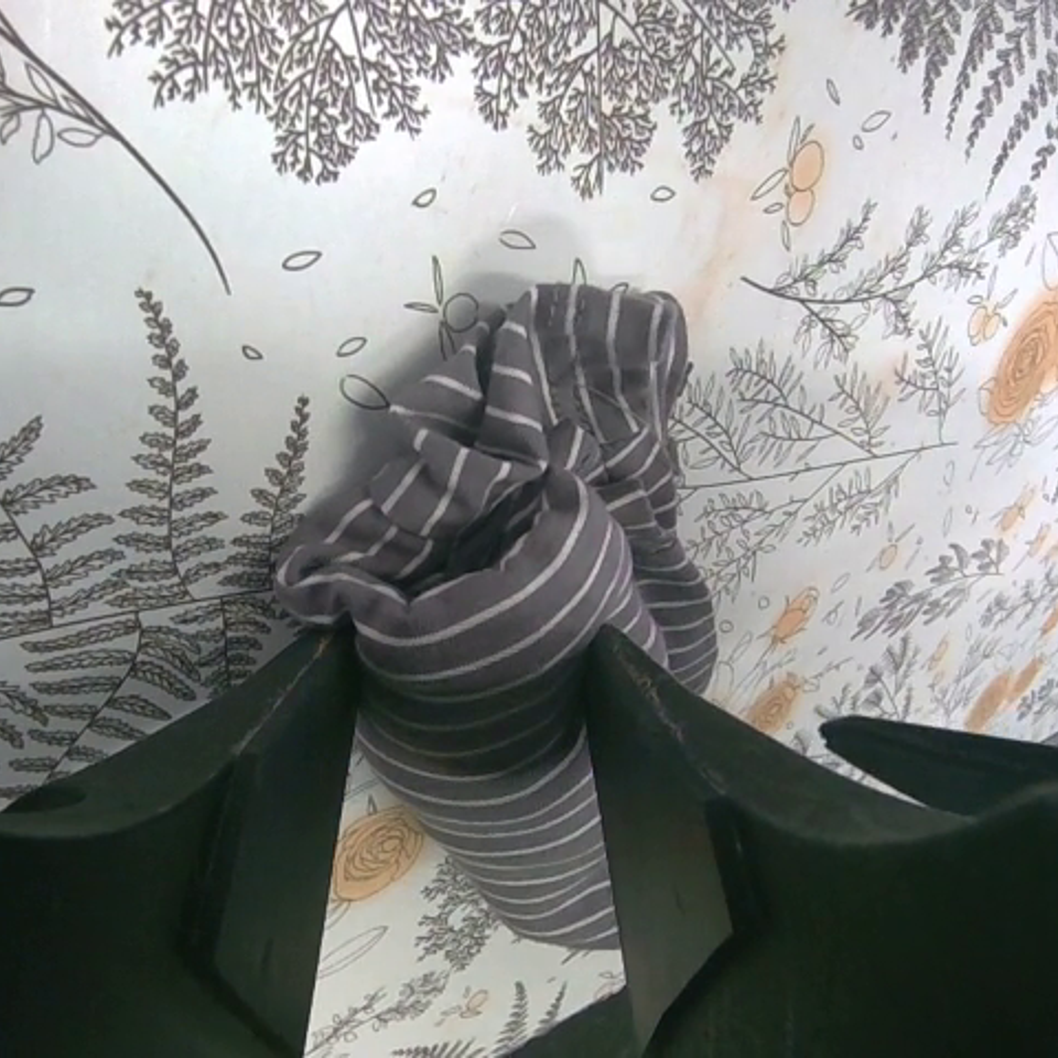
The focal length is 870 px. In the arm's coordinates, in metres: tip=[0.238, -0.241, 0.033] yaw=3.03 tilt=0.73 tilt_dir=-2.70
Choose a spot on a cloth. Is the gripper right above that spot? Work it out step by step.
Cloth: at (519, 534)
Going straight down, the gripper lands at: (466, 641)
Offset right in the image ~ 0.006 m
Offset up in the image ~ 0.023 m
Image right, in the arm's axes = (cos(yaw), sin(yaw)) = (cos(3.03), sin(3.03)) = (-0.994, 0.111)
Image up, in the arm's axes = (-sin(yaw), cos(yaw)) = (-0.111, -0.994)
Move = offset right * image right + offset up * image up = 0.006 * (-0.994, 0.111) + 0.023 * (-0.111, -0.994) = (-0.009, -0.022) m
New position = tip + move = (0.238, -0.241) + (-0.009, -0.022) = (0.229, -0.263) m
Length of the move = sqrt((-0.009)**2 + (-0.022)**2) = 0.024 m
Lined up (within 0.02 m)? 0.024 >= 0.02, so no
